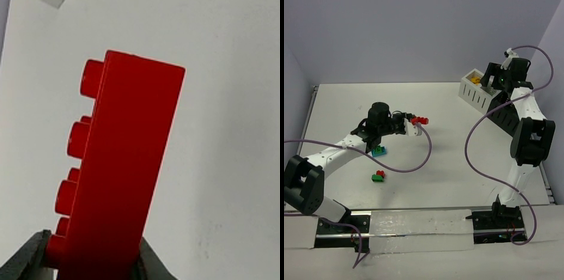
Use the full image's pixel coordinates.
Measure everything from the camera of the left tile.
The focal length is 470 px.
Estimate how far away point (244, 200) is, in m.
0.316
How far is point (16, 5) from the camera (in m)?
0.556
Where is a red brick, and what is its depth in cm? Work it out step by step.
Location: (121, 162)
Edges: (79, 169), (154, 187)
Size in pixels = sqrt((154 - 79)^2 + (187 - 169)^2) = 77 px
Real size ≈ 1.9 cm
Distance = focal length * real size / size in pixels = 470 * 1.9 / 77 = 11.6 cm
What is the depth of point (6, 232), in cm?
50.2
